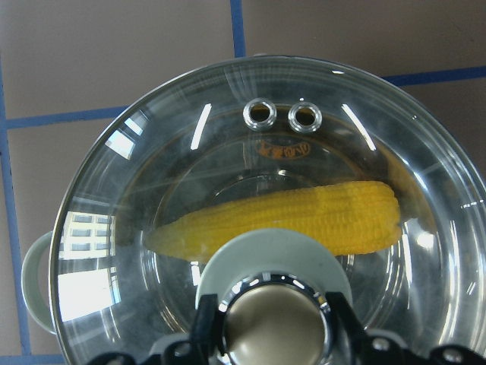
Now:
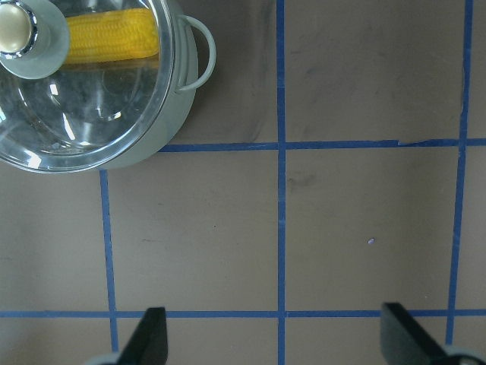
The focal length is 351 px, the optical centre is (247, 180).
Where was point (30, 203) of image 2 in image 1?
out of view
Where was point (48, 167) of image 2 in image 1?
out of view
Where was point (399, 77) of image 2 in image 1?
out of view
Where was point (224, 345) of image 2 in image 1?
out of view
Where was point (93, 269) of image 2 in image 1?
out of view
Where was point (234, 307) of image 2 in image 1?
out of view
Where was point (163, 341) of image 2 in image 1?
on the gripper
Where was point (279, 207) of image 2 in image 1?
out of view
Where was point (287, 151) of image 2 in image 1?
out of view
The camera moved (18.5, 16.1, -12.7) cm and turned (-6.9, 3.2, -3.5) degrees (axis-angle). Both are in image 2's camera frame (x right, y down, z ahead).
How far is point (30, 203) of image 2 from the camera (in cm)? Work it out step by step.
In image 1: out of view, so can't triangulate
Depth ≈ 49.1 cm
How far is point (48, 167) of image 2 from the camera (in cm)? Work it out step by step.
In image 1: out of view, so can't triangulate
Depth ≈ 34.8 cm
